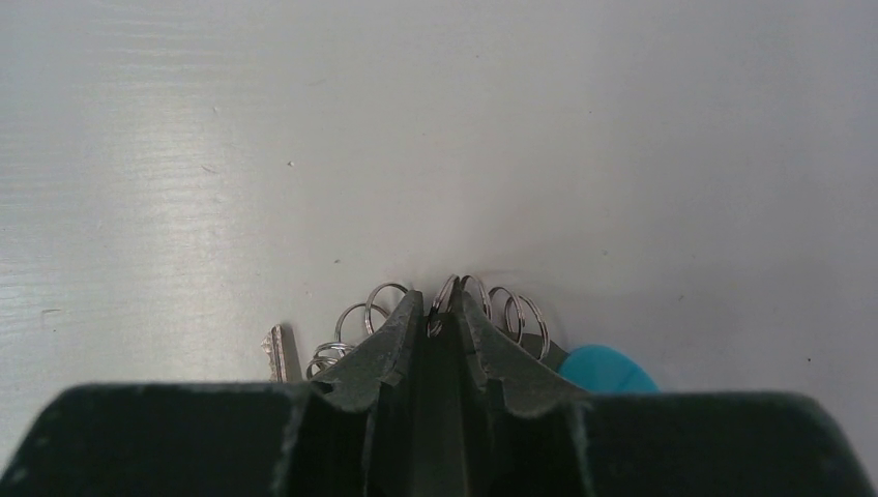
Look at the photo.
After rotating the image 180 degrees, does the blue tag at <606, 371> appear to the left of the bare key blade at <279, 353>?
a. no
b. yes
b
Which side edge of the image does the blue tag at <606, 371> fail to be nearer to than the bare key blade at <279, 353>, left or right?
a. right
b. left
b
